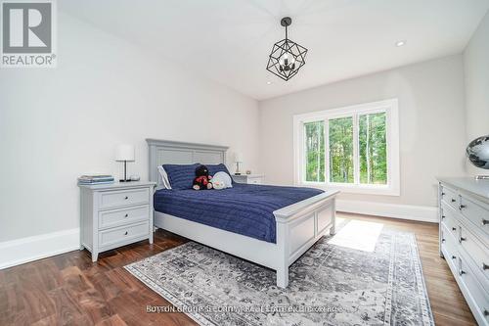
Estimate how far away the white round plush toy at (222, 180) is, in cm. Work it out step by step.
Edge pixels: (210, 180), (231, 180)
Real size ≈ 34.0 cm
Size in the image = 231 - 210 = 21 px
Focal length ≈ 210 px
Distance = focal length · real size / size in the image = 210 · 34.0 / 21 = 340.0 cm
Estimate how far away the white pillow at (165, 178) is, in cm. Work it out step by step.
Edge pixels: (160, 165), (168, 189)
Real size ≈ 38.1 cm
Size in the image = √((168 - 160)² + (189 - 165)²) = 25 px
Distance = focal length · real size / size in the image = 210 · 38.1 / 25 = 320.0 cm
